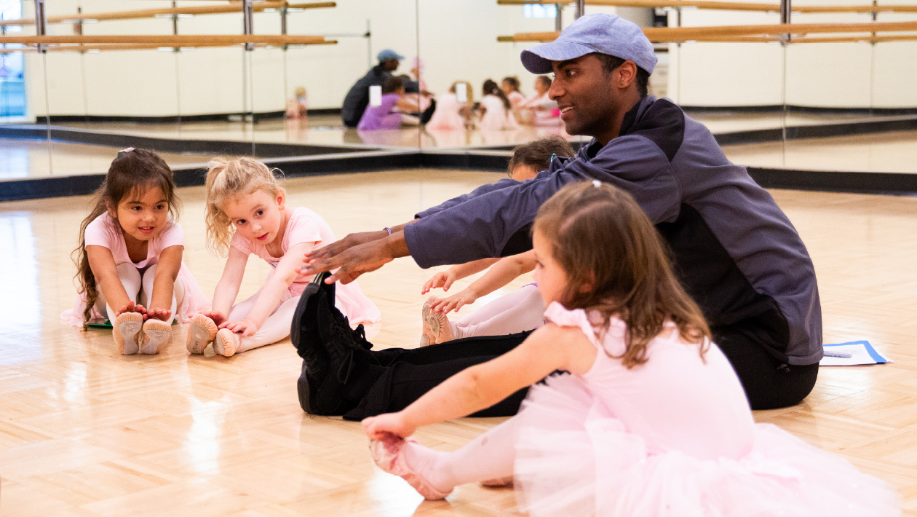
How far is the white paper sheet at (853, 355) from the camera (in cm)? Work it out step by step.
Edges: (819, 364), (890, 360)
Physical span ≈ 16.4 cm
Span in the image = sqrt((890 - 819)^2 + (364 - 360)^2) = 71 px
Focal length ≈ 1000 px
Depth = focal length * physical span / span in the image = 1000 * 16.4 / 71 = 231.0 cm
